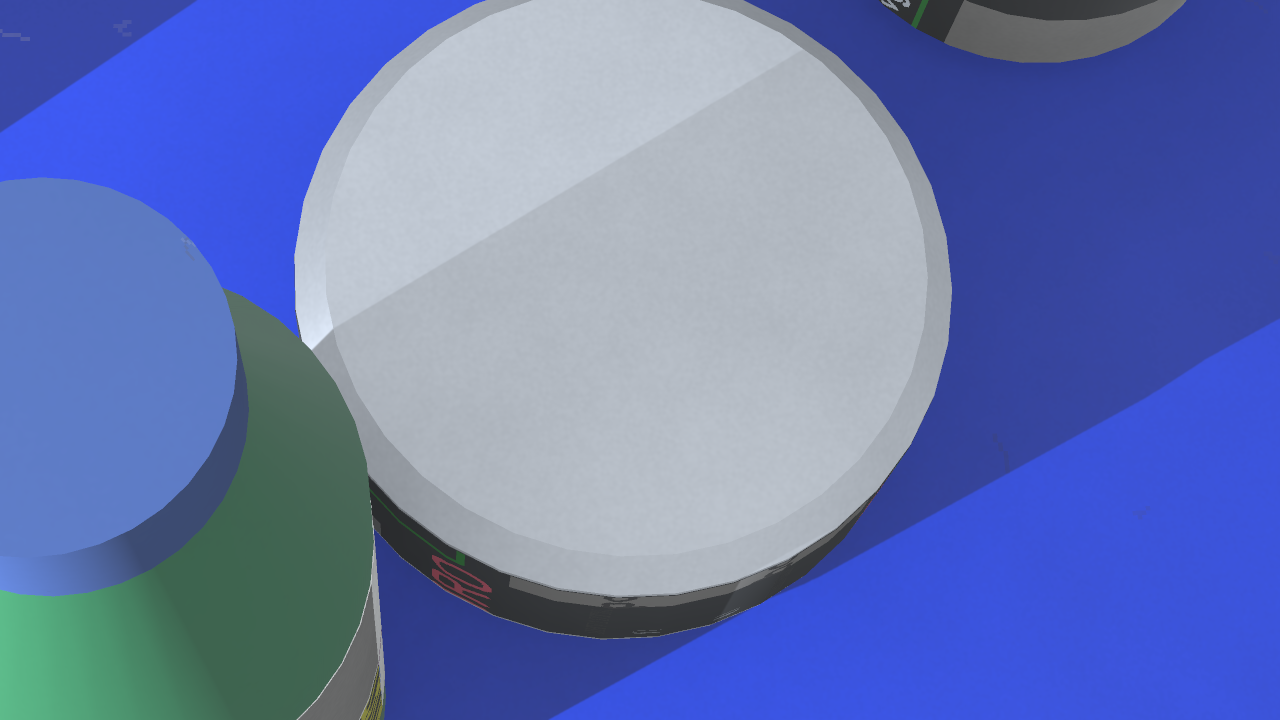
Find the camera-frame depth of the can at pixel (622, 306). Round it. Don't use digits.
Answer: Thirty centimetres.
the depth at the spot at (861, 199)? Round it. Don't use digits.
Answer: Thirty-one centimetres.
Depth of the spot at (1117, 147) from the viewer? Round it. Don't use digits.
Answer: Thirty-five centimetres.
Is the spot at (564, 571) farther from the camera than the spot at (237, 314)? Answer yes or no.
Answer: Yes.
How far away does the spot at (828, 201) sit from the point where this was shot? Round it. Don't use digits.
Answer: Thirty-one centimetres.
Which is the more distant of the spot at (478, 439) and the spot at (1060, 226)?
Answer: The spot at (1060, 226).
